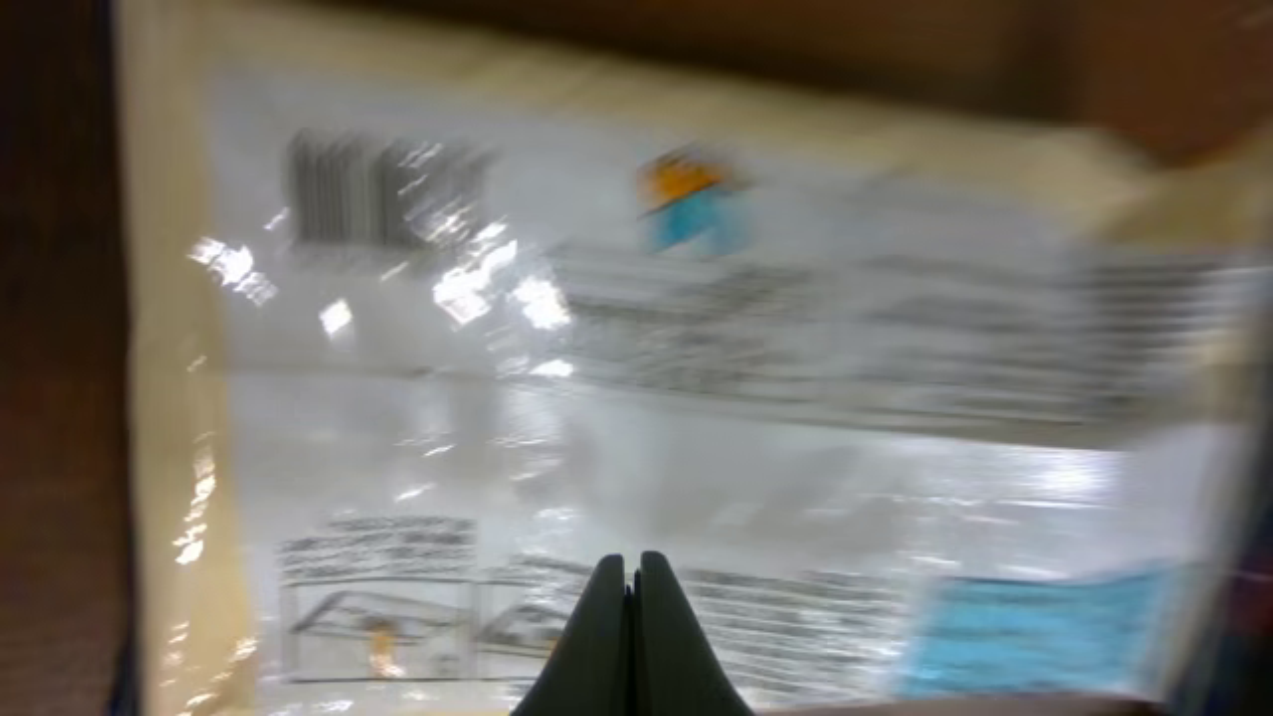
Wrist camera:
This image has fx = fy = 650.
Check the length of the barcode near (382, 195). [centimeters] 3.3
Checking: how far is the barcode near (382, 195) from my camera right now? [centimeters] 11.6
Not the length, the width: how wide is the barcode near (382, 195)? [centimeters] 1.8
